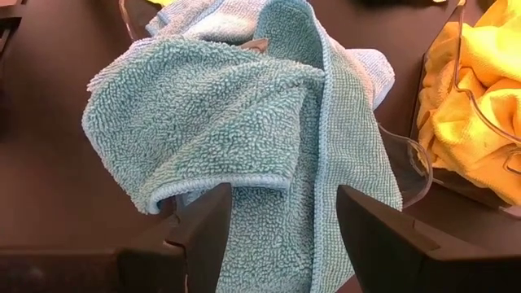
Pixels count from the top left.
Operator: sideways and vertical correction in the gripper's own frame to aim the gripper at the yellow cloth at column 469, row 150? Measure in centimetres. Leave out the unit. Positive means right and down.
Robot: 19.3, 3.6
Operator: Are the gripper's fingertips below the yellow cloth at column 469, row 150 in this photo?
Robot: Yes.
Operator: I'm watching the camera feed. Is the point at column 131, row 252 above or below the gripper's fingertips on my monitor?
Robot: Below.
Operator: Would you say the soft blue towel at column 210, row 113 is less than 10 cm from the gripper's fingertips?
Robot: Yes.
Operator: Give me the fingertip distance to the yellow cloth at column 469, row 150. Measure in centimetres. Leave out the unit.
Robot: 24.3
